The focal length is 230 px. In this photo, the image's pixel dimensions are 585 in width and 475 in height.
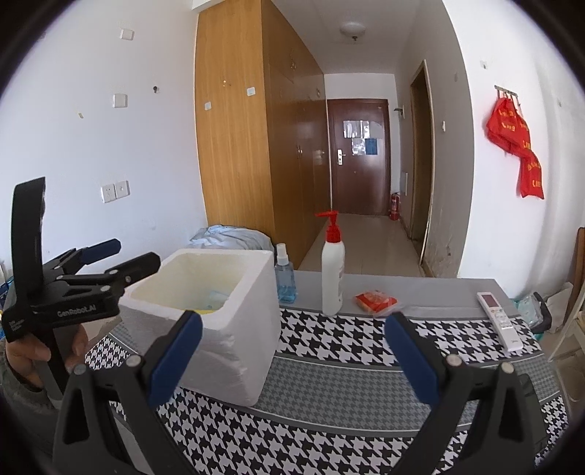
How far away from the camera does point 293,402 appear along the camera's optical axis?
252 mm

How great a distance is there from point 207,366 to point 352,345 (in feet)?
0.785

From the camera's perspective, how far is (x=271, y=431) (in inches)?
8.26

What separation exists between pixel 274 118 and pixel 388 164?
8.558ft

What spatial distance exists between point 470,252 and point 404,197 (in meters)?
2.154

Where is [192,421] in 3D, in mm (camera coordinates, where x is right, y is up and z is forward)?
(-137, -236, 214)

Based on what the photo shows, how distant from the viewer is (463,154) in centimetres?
100.2

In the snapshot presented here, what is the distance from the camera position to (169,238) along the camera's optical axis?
1.318 metres

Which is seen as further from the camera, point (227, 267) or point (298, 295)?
point (298, 295)

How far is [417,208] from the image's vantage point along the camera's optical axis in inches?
95.01

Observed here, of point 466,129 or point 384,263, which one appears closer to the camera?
point 466,129

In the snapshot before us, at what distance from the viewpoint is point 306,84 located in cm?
204.6

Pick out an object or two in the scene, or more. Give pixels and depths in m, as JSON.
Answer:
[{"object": "red soft packet", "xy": [376, 301], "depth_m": 0.410}]

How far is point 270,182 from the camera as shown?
1.415 m

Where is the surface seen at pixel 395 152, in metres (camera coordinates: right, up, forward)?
(1.681, 1.580, 3.160)

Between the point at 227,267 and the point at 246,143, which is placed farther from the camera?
the point at 246,143

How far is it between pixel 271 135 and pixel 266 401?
1460 mm

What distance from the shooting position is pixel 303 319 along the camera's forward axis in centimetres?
41.9
